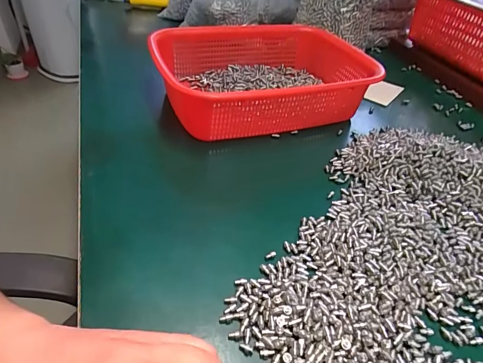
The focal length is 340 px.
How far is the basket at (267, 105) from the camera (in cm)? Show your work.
Endpoints: (164, 85), (386, 75)
Physical size ≈ 31.2 cm
Size in pixels = √((386 - 164)² + (85 - 75)²) = 222 px
Depth = focal length · physical size / size in pixels = 340 · 31.2 / 222 = 47.8 cm
